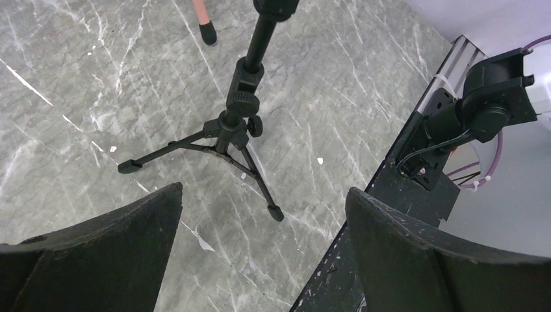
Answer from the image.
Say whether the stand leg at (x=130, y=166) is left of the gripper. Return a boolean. True
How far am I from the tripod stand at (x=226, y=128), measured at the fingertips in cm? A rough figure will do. About 11 cm.
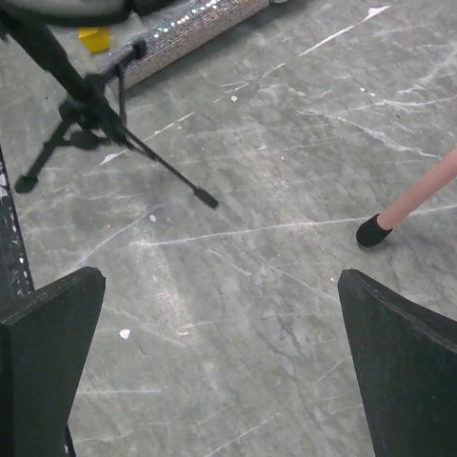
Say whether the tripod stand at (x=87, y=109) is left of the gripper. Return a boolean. True
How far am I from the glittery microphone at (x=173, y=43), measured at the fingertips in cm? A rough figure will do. About 34 cm.
